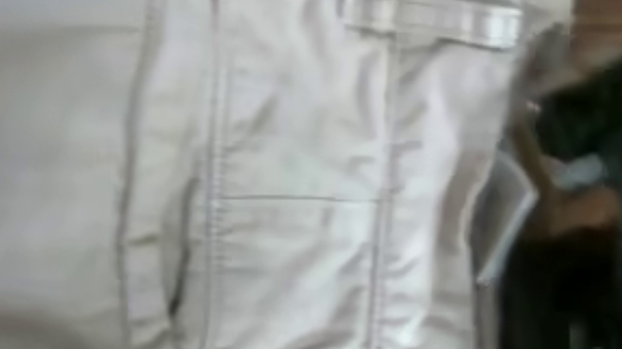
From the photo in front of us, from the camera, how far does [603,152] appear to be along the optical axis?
0.192 m

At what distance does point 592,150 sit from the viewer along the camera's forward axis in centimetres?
19.3

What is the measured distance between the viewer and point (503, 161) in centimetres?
24.0

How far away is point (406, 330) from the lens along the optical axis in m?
0.247
